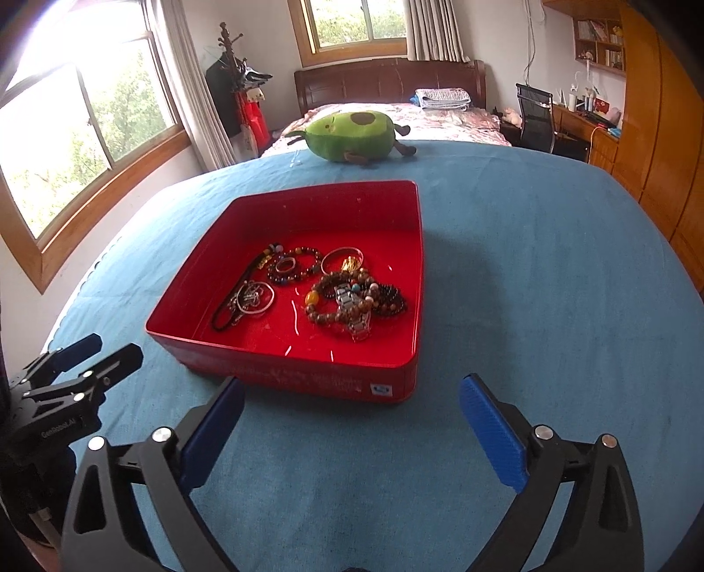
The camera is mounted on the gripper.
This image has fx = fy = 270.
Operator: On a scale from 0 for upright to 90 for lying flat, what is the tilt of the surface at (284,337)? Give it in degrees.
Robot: 89°
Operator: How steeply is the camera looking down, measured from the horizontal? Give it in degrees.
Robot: 47°
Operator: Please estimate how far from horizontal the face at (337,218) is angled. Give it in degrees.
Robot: 84°
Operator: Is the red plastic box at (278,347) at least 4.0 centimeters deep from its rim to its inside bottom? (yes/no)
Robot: yes
